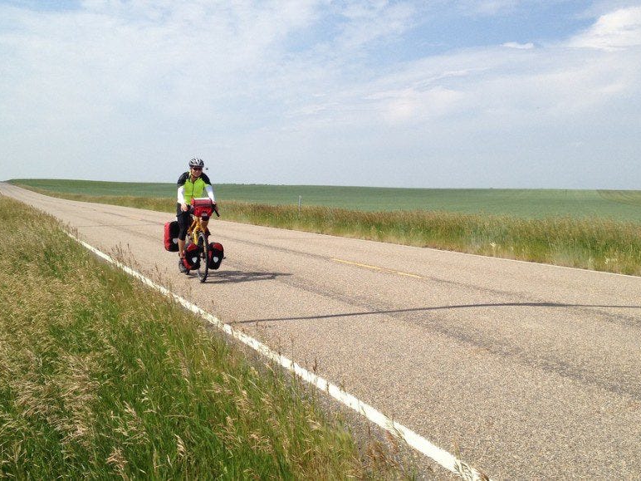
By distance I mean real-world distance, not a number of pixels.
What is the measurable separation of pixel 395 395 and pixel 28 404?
260cm

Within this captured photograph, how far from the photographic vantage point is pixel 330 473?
2535 millimetres

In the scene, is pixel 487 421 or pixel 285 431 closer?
pixel 285 431

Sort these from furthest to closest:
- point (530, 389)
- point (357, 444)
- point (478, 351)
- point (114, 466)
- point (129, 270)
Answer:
point (129, 270) > point (478, 351) > point (530, 389) > point (357, 444) > point (114, 466)

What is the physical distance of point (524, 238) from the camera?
552 inches

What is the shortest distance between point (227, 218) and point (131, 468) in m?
24.7

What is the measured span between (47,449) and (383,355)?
300cm

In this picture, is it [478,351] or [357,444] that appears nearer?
[357,444]

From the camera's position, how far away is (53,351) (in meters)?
4.55

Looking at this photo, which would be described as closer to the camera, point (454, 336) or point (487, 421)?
point (487, 421)

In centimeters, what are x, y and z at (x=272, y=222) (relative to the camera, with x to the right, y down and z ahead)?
(-217, -83, 2343)

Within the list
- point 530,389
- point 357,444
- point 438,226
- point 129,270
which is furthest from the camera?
point 438,226

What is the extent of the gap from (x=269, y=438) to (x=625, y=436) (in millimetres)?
2341

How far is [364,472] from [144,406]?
1.61 meters

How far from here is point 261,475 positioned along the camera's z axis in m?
2.62

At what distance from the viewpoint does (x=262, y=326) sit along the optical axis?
5.98 meters

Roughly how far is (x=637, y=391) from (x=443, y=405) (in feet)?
5.31

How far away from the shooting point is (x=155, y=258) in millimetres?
12190

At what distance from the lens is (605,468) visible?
3.00 metres

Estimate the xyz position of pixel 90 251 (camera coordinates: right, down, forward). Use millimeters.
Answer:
(-5675, 267, 12738)

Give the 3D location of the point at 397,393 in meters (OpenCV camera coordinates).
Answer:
(0.61, 1.22, 4.11)

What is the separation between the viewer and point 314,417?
10.2 ft

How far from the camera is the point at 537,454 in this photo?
10.4 feet
